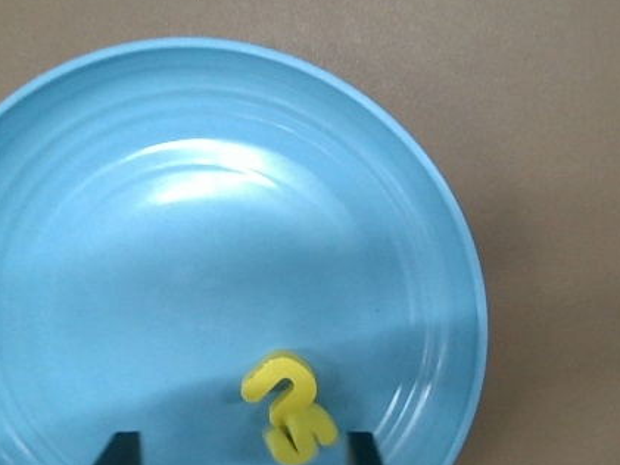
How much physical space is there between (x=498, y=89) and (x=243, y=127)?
3.61 inches

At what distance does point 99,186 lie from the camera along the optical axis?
20.1 centimetres

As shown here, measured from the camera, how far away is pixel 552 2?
0.672ft

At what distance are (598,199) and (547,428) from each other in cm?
8.9

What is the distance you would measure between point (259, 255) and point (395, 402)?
73mm

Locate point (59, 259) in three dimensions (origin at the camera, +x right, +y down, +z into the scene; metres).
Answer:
(-0.092, 0.010, 0.203)

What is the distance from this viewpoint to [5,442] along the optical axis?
0.20m

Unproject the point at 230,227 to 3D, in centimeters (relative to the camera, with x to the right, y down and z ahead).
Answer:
(-2.9, -0.2, 20.4)

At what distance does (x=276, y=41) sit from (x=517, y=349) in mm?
145

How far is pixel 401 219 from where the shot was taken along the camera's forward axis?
199 millimetres

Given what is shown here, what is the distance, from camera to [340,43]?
204 mm

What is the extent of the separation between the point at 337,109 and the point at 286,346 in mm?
86

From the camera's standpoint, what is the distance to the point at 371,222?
0.663 feet

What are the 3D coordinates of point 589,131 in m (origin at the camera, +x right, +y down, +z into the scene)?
(0.100, -0.036, 0.210)

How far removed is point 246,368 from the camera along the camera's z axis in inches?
8.24

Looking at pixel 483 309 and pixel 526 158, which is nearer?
pixel 483 309

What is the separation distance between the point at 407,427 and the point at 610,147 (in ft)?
0.41

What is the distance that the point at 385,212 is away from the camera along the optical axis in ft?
0.66

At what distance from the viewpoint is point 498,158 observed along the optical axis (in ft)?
0.69
